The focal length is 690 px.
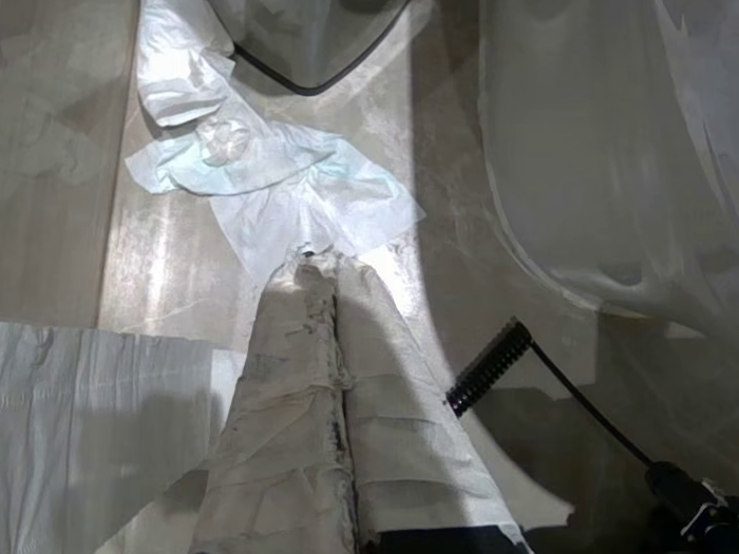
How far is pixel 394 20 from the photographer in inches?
25.66

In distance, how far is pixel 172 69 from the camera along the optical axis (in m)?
0.592

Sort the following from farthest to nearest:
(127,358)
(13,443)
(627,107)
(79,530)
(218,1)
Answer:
(218,1) > (627,107) > (127,358) > (79,530) > (13,443)

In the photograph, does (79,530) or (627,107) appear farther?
(627,107)

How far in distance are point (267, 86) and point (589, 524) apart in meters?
0.482

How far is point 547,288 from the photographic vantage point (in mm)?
654

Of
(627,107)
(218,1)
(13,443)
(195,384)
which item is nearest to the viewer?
(13,443)

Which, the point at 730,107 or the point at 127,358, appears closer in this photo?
the point at 730,107

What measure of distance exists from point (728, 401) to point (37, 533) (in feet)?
2.041

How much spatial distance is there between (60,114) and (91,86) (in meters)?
0.069

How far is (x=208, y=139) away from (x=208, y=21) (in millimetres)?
100

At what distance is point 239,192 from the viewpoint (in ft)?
2.030

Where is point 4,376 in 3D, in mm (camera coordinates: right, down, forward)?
(-102, 28, 182)

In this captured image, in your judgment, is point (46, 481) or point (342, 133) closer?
point (46, 481)

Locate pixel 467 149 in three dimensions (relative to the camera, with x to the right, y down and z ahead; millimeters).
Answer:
(85, -115, 654)

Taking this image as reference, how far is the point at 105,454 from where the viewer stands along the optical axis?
0.286m

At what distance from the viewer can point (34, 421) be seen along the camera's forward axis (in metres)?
0.207

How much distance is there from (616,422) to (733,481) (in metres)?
0.112

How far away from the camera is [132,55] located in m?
0.608

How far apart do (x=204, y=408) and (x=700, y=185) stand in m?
0.369

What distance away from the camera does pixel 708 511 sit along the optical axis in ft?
1.552

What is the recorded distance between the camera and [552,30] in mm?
540

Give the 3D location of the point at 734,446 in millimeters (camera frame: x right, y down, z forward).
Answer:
(317, 151, 660)
